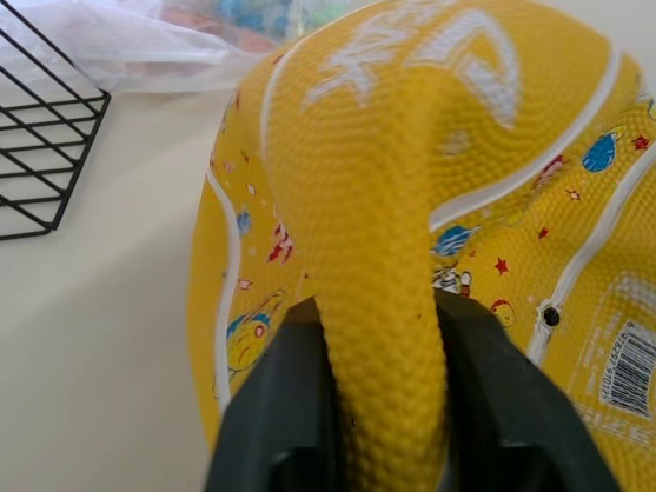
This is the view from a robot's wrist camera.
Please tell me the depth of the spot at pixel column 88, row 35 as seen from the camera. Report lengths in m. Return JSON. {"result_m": 0.346}
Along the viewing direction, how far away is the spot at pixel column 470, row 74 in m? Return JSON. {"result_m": 0.077}
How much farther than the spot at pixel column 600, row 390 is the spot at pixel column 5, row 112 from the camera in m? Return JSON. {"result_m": 0.205}
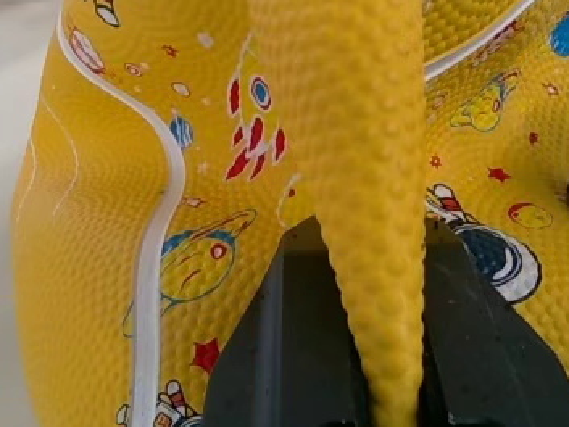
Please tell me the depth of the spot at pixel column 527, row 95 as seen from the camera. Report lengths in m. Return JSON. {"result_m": 0.133}
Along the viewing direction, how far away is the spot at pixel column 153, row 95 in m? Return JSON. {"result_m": 0.137}
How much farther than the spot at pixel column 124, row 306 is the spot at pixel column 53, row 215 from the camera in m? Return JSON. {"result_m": 0.032}
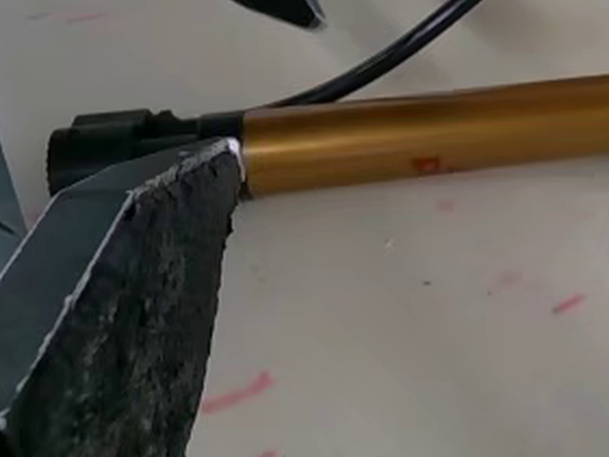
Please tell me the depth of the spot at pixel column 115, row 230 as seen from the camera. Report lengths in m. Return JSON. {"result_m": 0.073}
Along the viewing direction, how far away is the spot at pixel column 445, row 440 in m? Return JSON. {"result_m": 0.229}
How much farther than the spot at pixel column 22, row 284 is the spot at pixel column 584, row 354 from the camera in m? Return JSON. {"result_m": 0.171}
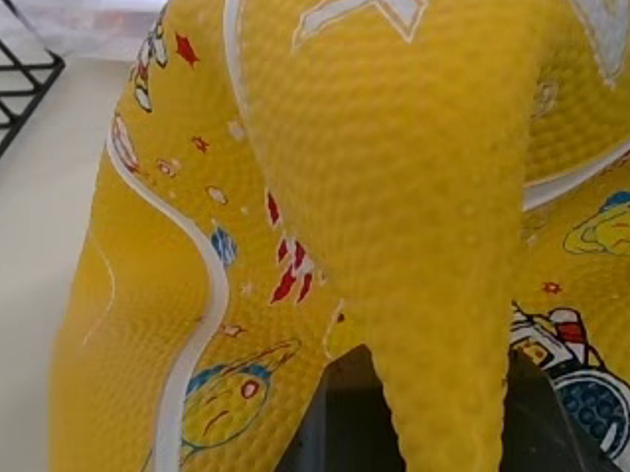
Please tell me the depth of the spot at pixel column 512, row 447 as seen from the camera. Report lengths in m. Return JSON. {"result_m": 0.066}
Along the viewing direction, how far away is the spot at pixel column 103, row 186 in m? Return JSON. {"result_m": 0.154}
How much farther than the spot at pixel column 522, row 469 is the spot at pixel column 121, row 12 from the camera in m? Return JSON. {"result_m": 0.347}
